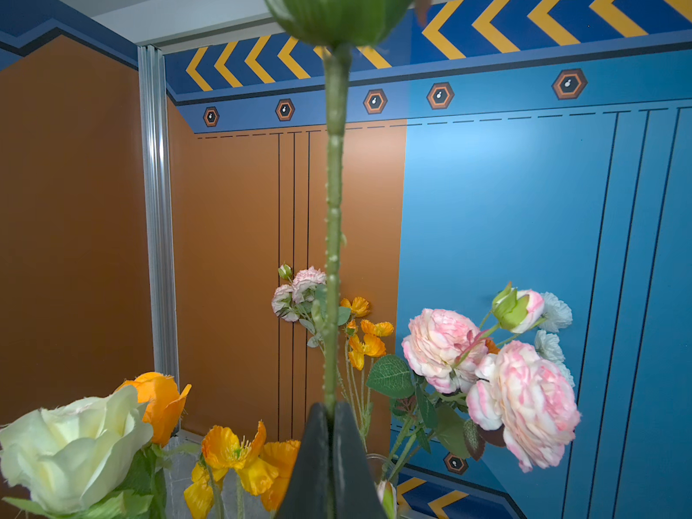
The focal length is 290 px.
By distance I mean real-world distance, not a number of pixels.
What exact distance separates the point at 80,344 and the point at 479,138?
89.4cm

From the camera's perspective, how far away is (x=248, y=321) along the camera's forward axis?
2.370 feet

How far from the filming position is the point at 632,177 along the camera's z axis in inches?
18.88

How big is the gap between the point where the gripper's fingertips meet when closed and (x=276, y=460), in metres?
0.18

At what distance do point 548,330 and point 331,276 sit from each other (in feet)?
1.84

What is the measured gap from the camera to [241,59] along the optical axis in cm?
63.3

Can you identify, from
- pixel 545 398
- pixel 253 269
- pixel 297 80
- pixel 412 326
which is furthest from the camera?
pixel 253 269

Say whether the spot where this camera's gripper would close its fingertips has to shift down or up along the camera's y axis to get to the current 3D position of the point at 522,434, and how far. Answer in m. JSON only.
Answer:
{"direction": "down", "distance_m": 0.059}

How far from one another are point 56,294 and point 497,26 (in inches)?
37.10

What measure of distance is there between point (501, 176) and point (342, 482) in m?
0.57

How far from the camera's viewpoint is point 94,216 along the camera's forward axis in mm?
601

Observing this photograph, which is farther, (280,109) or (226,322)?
(226,322)

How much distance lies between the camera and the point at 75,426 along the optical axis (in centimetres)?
14.8

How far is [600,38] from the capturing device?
0.47 meters

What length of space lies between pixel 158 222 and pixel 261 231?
0.954 feet

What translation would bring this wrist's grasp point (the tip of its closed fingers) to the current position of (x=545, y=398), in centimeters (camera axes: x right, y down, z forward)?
(13.8, 3.8, 10.7)

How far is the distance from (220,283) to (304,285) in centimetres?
30.2

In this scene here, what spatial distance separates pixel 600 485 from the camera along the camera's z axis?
0.55 m

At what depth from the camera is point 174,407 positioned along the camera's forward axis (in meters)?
0.27

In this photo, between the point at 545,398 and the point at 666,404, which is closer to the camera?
the point at 545,398

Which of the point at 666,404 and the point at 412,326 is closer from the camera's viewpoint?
the point at 412,326

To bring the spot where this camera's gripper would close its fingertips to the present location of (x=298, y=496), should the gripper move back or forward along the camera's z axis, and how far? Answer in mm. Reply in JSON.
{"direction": "back", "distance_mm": 34}

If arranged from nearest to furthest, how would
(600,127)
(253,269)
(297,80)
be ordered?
(600,127)
(297,80)
(253,269)

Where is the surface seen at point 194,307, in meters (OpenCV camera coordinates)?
(-0.408, 0.120, 0.766)

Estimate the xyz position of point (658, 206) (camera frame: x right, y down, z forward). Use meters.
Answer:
(0.483, -0.077, 0.476)

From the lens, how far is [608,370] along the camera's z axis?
530 mm

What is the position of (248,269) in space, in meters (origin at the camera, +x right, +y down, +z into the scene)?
(-0.241, 0.022, 0.702)
